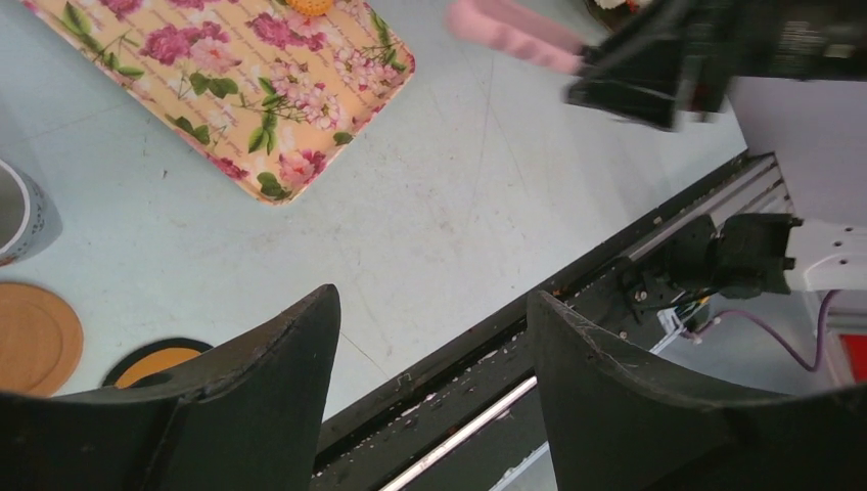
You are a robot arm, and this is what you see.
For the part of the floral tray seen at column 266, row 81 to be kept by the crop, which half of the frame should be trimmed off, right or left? right
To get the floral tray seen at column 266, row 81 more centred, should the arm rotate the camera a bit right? no
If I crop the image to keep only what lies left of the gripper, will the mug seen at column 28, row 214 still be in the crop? yes
